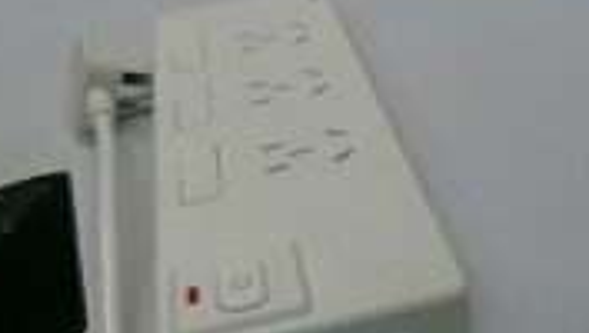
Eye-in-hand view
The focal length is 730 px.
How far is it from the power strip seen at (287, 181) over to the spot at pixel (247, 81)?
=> They're about 2.7 inches apart.
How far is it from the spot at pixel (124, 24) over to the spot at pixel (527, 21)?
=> They're about 8.6 inches apart.
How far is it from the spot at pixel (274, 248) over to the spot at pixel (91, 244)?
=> They're about 3.4 inches apart.
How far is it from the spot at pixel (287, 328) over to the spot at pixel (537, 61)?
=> They're about 7.6 inches apart.
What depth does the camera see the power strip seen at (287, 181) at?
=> Around 9.5 inches.
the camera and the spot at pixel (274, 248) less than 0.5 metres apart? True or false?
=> true
